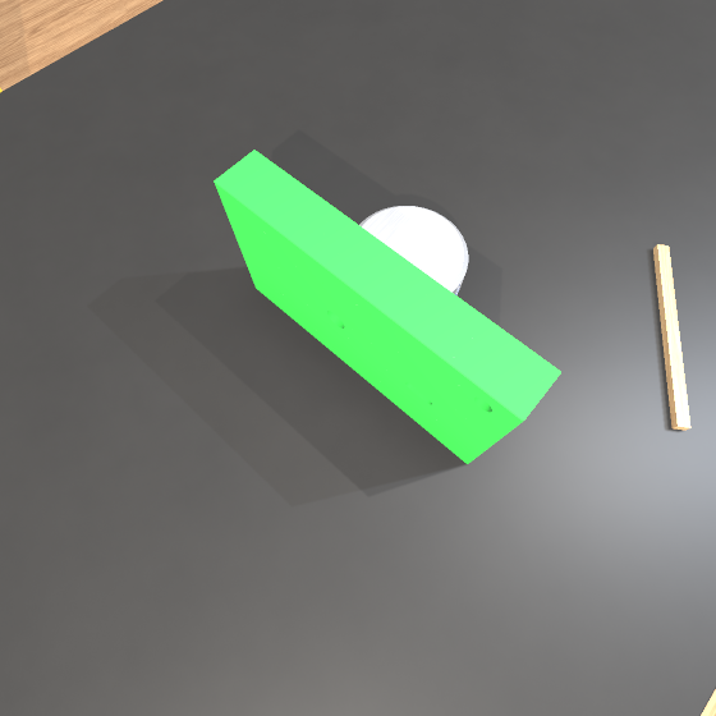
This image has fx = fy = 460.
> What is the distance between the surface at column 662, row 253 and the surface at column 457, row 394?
0.246 m.
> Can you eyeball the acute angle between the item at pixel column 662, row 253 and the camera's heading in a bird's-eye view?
9°.
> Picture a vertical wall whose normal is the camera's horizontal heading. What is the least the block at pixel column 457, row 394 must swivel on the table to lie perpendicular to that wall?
48°.
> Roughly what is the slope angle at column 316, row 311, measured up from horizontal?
90°.
